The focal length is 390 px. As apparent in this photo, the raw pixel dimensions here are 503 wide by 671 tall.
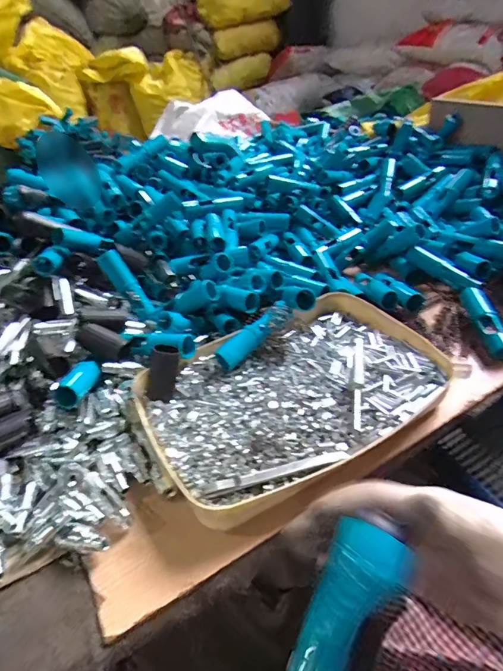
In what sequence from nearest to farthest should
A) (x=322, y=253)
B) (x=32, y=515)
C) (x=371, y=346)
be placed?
(x=32, y=515), (x=371, y=346), (x=322, y=253)

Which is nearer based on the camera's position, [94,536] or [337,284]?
[94,536]

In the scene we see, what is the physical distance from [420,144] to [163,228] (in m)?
0.65

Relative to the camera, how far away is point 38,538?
0.36 metres

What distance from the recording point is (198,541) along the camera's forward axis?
35.9 centimetres

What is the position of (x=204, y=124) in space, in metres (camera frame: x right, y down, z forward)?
(-0.168, -0.762, 1.417)

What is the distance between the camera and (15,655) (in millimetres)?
307

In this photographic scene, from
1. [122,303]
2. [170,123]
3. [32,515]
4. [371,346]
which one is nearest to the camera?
[32,515]

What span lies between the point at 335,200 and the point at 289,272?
0.975ft

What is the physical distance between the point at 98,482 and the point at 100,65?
106.60 inches

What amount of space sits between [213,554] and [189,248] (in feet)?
1.60

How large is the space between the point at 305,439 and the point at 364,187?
0.71 metres

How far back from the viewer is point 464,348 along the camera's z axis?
539 millimetres

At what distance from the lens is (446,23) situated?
1999 millimetres

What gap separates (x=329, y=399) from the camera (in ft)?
1.43

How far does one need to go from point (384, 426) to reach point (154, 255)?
453 millimetres

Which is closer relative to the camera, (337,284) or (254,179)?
(337,284)

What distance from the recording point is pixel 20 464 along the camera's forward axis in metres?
0.45

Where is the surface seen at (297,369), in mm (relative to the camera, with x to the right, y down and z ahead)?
(57, 42, 486)

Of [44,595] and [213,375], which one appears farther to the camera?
[213,375]

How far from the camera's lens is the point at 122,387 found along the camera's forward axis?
19.14 inches

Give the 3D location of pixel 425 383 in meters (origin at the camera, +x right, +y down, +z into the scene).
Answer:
(0.197, 0.054, 0.446)

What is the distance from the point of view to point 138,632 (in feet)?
1.04
